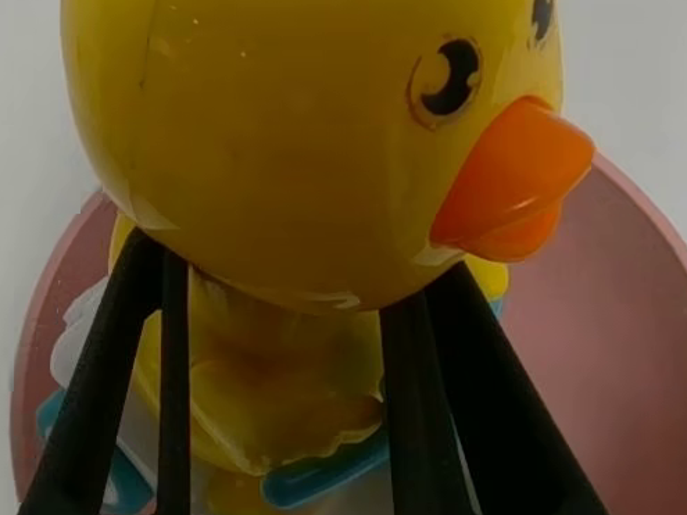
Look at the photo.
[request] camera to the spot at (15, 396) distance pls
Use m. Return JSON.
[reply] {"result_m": 0.187}
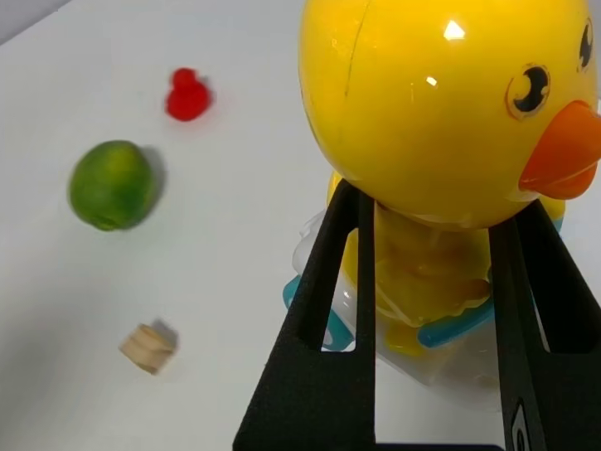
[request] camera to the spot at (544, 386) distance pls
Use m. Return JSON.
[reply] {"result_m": 0.071}
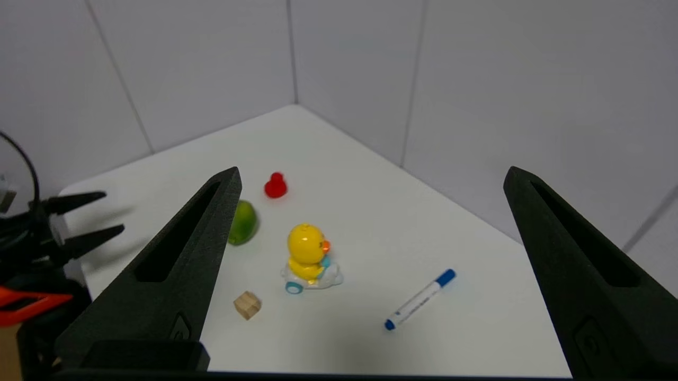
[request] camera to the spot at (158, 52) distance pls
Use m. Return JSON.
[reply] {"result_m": 0.673}
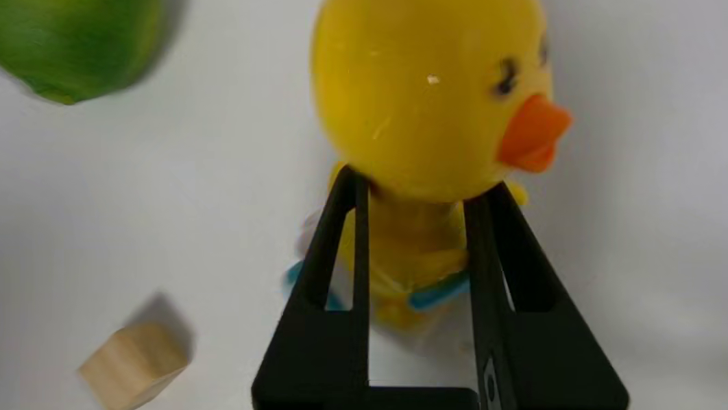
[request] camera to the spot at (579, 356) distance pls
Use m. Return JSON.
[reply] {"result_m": 0.069}
